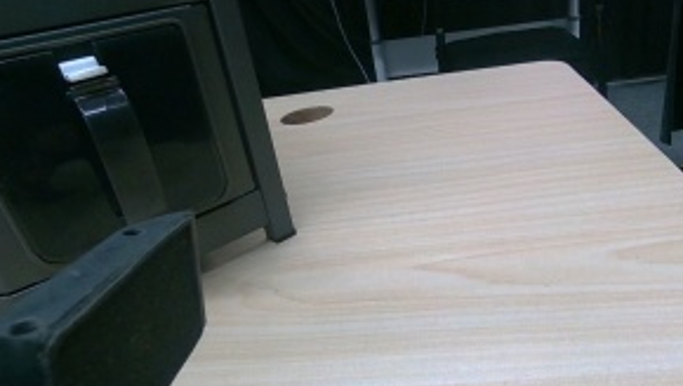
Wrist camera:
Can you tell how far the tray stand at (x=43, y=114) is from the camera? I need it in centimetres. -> 30.3cm
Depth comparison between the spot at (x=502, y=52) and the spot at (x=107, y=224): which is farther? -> the spot at (x=502, y=52)
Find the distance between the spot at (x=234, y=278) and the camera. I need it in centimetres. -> 39.0cm
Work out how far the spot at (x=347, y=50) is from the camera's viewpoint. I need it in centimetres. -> 230.5cm
